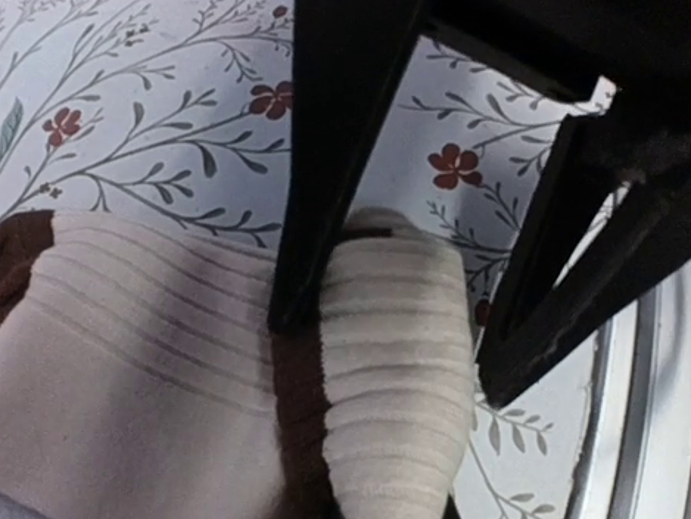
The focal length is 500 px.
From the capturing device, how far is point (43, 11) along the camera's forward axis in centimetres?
17.1

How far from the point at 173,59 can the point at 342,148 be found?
0.12 m

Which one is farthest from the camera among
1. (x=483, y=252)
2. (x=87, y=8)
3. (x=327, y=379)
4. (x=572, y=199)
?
(x=87, y=8)

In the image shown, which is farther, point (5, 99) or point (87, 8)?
point (87, 8)

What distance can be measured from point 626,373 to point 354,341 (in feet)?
0.30

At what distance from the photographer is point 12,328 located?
10.4 centimetres

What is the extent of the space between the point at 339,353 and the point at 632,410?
0.10 metres

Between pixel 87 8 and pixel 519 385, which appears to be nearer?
pixel 519 385

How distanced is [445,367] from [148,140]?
0.374ft

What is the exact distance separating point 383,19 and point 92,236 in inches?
3.67

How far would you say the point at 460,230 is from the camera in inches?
5.72

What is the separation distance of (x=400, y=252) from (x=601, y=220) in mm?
84

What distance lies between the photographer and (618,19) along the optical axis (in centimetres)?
6.0

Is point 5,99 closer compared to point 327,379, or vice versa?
point 327,379

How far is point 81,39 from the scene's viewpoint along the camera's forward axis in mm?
165

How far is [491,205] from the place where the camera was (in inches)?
5.92

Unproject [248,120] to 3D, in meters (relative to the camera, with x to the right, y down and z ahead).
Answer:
(-0.031, -0.044, 0.154)

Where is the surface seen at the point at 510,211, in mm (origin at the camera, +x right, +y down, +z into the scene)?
(51, -15, 150)

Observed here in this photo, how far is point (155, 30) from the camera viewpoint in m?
0.17

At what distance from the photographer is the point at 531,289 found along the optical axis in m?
0.11

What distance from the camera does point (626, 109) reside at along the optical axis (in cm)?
9.0

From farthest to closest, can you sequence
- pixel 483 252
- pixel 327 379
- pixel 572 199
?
pixel 483 252 > pixel 572 199 > pixel 327 379

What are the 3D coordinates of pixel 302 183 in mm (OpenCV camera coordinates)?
(-7, -12, 81)
